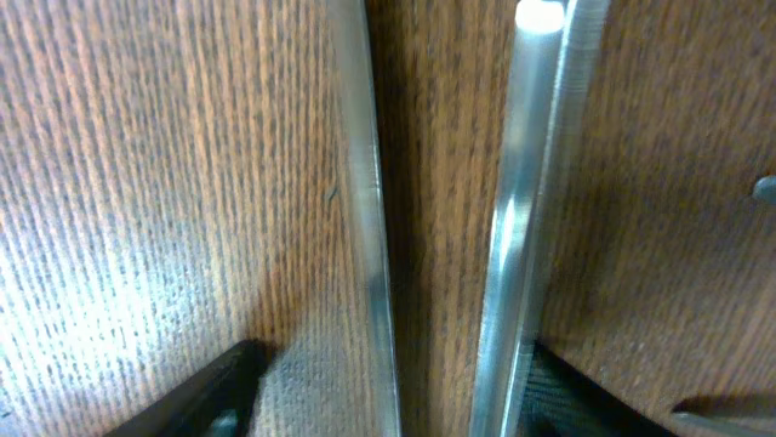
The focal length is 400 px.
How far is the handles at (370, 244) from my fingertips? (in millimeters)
31 mm
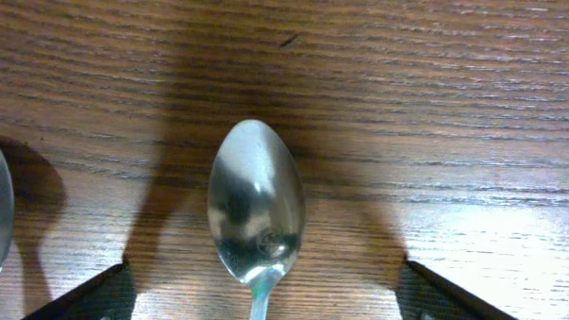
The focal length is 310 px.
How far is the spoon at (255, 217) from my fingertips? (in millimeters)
29 mm
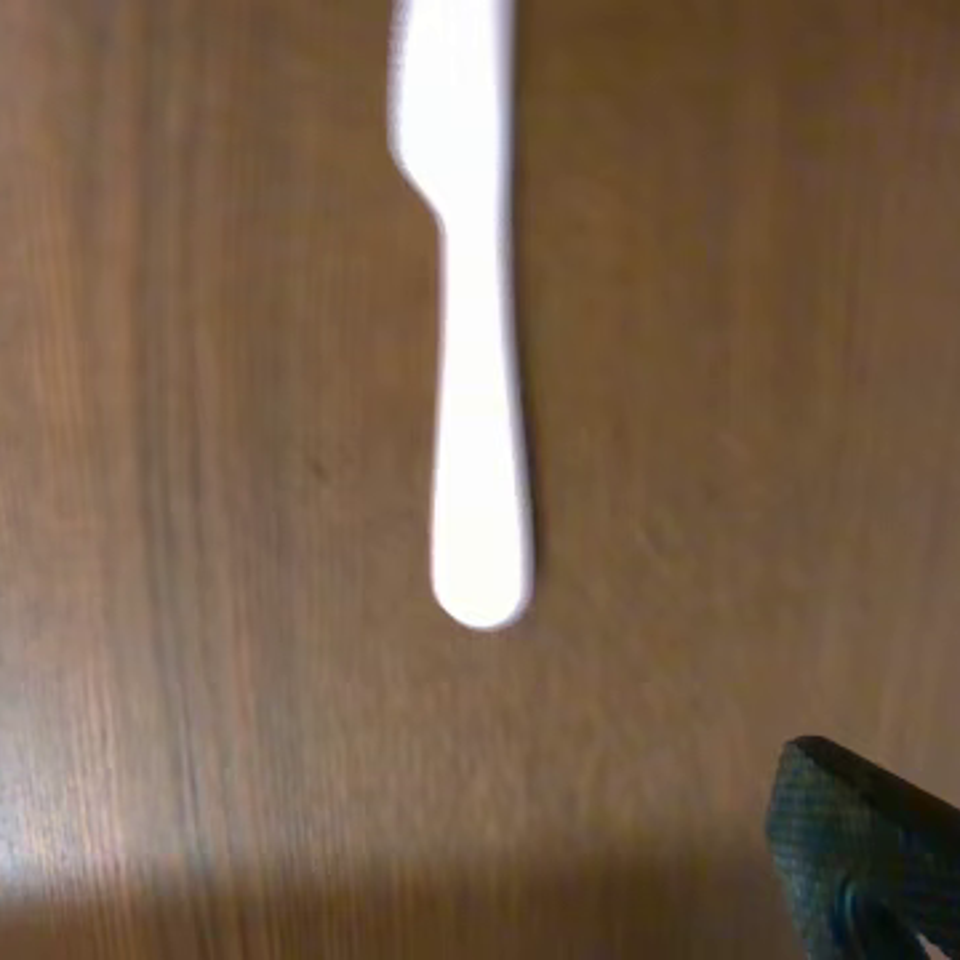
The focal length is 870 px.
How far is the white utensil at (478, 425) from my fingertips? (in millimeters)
120 mm
